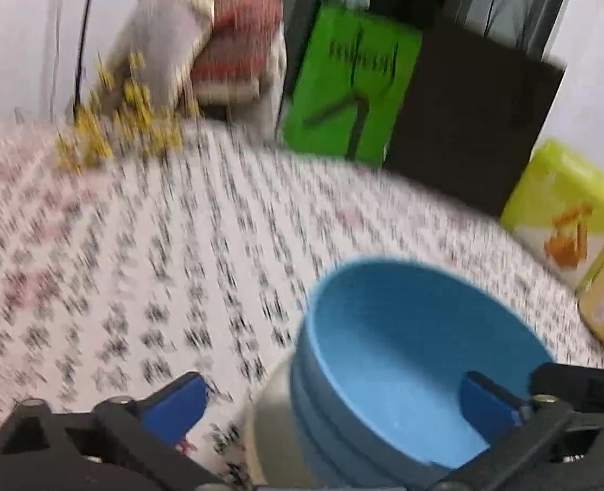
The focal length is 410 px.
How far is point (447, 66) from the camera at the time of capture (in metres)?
0.66

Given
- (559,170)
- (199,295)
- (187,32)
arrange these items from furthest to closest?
(187,32)
(559,170)
(199,295)

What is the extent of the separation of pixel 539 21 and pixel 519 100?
2.47 m

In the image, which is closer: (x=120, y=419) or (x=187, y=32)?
(x=120, y=419)

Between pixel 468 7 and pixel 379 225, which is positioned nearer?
pixel 379 225

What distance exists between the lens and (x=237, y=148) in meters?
0.70

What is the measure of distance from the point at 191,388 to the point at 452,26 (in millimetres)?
744

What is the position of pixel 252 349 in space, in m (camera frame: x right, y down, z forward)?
(-0.042, 0.085, 0.327)

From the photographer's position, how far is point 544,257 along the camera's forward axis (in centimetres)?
64.3

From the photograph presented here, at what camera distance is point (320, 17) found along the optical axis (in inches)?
25.78

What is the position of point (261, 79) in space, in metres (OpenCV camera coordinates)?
(-0.135, -0.532, 1.223)

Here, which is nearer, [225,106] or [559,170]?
[559,170]

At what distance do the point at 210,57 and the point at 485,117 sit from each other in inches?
31.72

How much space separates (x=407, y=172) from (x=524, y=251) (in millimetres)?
274

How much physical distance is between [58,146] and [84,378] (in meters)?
0.46

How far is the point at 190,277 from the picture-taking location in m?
0.39

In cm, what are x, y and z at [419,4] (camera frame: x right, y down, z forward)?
(88.1, -193.4, 271.8)

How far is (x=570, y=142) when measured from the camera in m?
2.50

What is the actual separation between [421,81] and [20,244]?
2.259 feet

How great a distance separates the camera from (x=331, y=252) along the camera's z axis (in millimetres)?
484

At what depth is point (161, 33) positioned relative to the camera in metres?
0.98

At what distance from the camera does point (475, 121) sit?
68.4 centimetres

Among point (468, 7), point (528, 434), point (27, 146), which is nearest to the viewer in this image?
point (528, 434)
